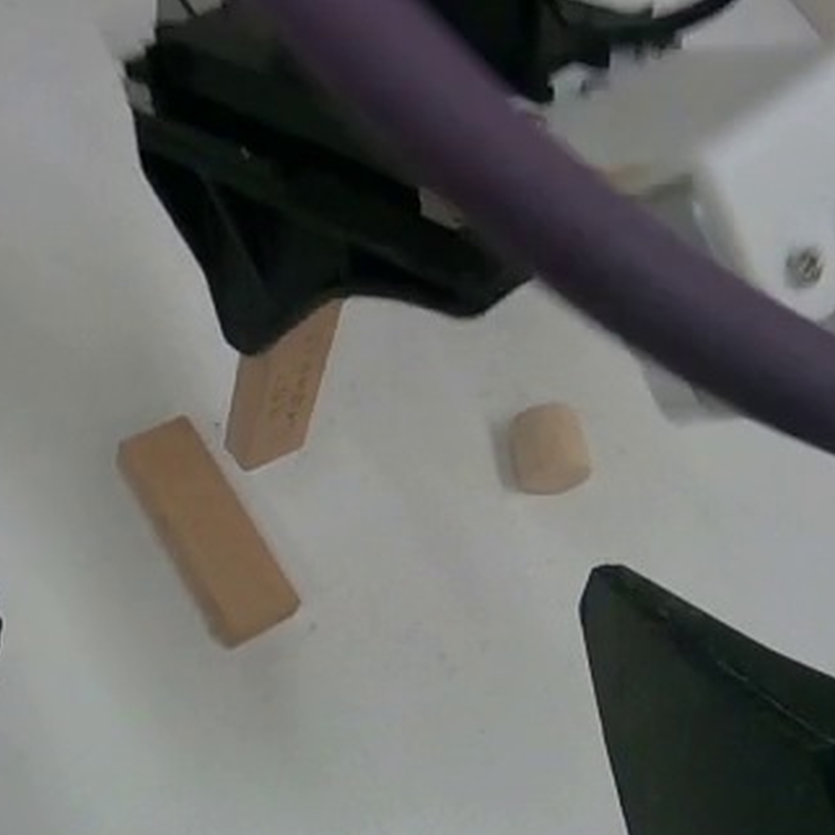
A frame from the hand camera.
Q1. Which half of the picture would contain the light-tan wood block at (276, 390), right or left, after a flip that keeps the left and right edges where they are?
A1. left

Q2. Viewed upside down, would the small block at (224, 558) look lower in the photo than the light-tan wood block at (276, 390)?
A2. no

